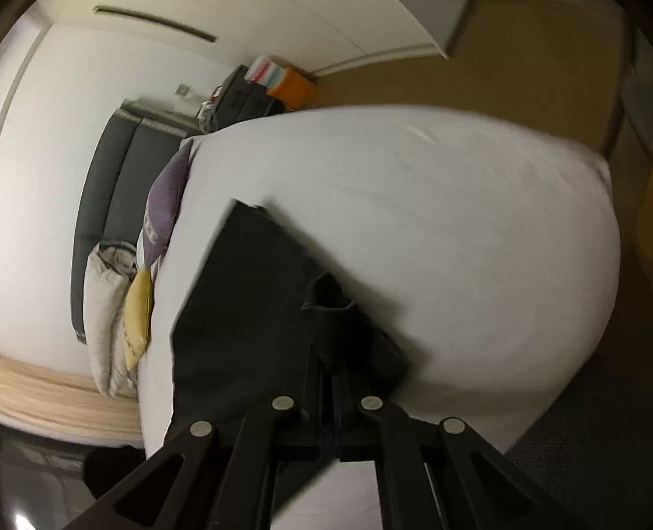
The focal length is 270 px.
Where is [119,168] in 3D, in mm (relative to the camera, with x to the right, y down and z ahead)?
(-1305, -635, 1254)

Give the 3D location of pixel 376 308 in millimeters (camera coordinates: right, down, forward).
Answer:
(24, 20, 126)

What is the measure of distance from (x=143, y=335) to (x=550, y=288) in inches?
40.65

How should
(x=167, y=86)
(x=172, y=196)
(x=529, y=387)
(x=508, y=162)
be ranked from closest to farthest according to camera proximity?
(x=529, y=387), (x=508, y=162), (x=172, y=196), (x=167, y=86)

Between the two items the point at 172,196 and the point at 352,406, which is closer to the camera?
the point at 352,406

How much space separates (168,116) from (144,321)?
4.401 feet

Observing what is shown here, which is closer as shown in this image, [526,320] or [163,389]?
[526,320]

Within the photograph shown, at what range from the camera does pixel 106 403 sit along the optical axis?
54.76 inches

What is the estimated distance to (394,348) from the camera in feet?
0.365

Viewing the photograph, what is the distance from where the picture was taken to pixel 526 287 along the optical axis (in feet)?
0.251

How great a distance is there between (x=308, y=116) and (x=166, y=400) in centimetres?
61.2

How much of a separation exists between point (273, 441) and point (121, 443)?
91.35 inches

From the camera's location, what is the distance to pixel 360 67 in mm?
1081

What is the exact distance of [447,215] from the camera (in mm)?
109

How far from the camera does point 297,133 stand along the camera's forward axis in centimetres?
24.2

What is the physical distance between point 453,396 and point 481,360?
17 mm

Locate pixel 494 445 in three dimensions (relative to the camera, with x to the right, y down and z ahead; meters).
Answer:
(0.061, 0.064, 0.066)

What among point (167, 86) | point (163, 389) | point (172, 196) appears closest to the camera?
point (163, 389)

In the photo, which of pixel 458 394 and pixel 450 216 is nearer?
pixel 458 394

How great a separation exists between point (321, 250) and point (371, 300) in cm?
5.3

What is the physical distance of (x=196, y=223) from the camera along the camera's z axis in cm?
49.8

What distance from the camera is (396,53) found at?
87.5 cm

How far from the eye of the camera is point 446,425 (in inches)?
2.38
